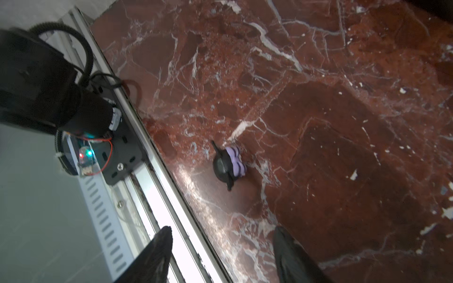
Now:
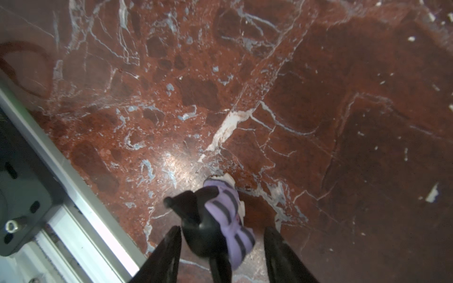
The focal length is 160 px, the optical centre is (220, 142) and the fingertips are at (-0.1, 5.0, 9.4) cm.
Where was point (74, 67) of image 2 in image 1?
[165, 93]
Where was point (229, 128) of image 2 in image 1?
[241, 129]
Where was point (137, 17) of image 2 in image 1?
[201, 72]
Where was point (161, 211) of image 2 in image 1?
[197, 171]
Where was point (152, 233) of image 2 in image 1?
[189, 183]
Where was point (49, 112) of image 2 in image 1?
[147, 113]
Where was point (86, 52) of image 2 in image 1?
[172, 86]
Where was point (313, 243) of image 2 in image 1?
[283, 198]
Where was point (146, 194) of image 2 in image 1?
[191, 160]
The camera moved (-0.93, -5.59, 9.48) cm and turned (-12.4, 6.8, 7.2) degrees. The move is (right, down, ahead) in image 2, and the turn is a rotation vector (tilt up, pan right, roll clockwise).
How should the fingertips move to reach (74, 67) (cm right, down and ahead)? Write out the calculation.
Same point in image 1: (165, 93)
Lens distortion: small
Without the rotation = (165, 93) rotated by (12.4, -6.8, -7.2) degrees = (127, 58)
Disparity in x = 127 − 74 = 53 px
Pixels from centre = 127 − 220 = -93 px
Depth = (focal length × move right − pixels from centre × move ahead) ÷ disparity = (160 × (-0.93) − (-93) × 9.48) ÷ 53 = (-148.8 − (-881.64)) ÷ 53 = 732.84 ÷ 53 = 13.8 cm
Right of the camera ≈ -12.7 cm
Down from the camera ≈ -6.1 cm
From the fingertips = (right, down, depth) − fingertips = (-12.7, -6.1, 13.8) − (-0.1, 5.0, 9.4) = (-12.6, -11.1, 4.4) cm
Between the fingers? no
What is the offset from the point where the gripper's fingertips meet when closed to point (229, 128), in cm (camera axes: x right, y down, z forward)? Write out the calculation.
Same point in image 1: (241, 129)
Lens distortion: small
Without the rotation = (241, 129) rotated by (12.4, -6.8, -7.2) degrees = (218, 92)
Disparity in y = 92 − 128 = -36 px
Pixels from centre = 92 − 142 = -50 px
Depth = (focal length × move down − pixels from centre × move ahead) ÷ disparity = (160 × (-5.59) − (-50) × 9.48) ÷ (-36) = (-894.4 − (-474)) ÷ (-36) = -420.4 ÷ (-36) = 11.7 cm
Right of the camera = (x − centre x) × depth ÷ focal length = (229 − 220) × 11.7 ÷ 160 = 0.7 cm
Down from the camera = (y − centre y) × depth ÷ focal length = (128 − 142) × 11.7 ÷ 160 = -1.0 cm
From the fingertips = (right, down, depth) − fingertips = (0.7, -1.0, 11.7) − (-0.1, 5.0, 9.4) = (0.8, -6.0, 2.3) cm
Between the fingers? no
